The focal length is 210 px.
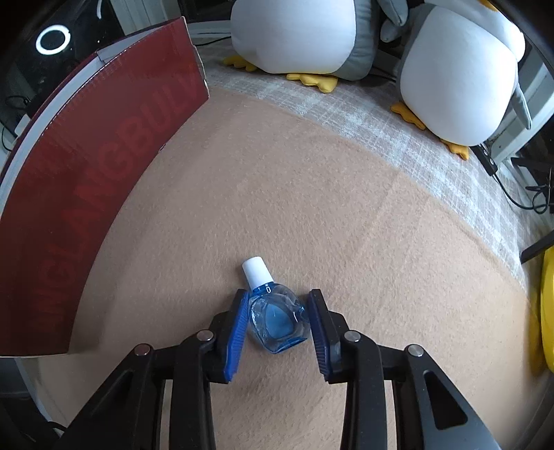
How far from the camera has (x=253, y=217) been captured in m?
0.142

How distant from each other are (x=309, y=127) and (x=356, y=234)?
100 millimetres

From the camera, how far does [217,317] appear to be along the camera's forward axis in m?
0.094

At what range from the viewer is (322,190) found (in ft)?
0.482

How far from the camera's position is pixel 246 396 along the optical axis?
10.9 cm

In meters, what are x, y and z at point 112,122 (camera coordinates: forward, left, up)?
(0.100, 0.117, 0.084)

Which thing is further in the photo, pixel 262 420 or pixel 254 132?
pixel 254 132

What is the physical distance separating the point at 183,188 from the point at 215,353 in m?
0.125

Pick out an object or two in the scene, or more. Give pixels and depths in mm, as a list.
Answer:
- white cap (257, 273): 123 mm

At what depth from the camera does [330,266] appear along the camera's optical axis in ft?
0.432

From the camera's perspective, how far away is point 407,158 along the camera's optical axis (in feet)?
0.514

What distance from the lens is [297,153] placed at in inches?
6.17

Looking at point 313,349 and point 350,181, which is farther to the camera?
point 350,181

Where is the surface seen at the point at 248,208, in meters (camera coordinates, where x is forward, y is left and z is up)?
(0.144, 0.020, 0.022)

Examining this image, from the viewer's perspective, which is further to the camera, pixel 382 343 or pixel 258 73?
pixel 258 73

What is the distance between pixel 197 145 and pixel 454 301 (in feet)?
0.817

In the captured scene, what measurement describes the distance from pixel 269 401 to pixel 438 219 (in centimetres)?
18.4

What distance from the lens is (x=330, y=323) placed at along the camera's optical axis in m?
0.086
